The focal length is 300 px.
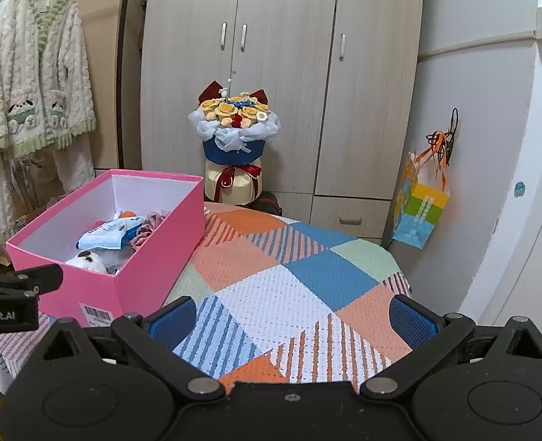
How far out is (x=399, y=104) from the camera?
1036mm

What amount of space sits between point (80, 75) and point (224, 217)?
0.927 metres

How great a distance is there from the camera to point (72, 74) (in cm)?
90.2

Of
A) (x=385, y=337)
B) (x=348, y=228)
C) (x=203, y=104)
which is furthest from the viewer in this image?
(x=348, y=228)

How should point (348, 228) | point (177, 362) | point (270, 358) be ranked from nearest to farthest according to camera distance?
point (177, 362) → point (270, 358) → point (348, 228)

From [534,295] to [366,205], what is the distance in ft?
2.552

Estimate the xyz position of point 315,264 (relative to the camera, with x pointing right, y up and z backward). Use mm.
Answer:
(75, -74, -502)

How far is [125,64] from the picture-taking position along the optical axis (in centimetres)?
107.8

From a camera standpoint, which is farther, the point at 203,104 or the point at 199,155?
the point at 199,155

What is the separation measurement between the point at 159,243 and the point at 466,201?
0.731 metres

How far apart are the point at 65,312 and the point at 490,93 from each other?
3.132 ft

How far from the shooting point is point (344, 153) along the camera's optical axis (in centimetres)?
112.8

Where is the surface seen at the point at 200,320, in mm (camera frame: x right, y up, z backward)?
(-92, -128, -366)

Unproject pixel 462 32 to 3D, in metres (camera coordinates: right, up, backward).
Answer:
(0.585, 0.600, -0.665)

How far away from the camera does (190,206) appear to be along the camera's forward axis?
0.459 meters

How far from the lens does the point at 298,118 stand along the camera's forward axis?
106.9cm

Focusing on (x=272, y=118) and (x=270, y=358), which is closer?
(x=270, y=358)

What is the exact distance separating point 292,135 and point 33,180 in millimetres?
1343

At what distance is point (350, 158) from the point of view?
1137 millimetres

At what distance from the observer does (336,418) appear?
4.6 cm

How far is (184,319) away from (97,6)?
56.44 inches

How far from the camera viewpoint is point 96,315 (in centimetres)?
29.2

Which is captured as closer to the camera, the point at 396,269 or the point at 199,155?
the point at 396,269
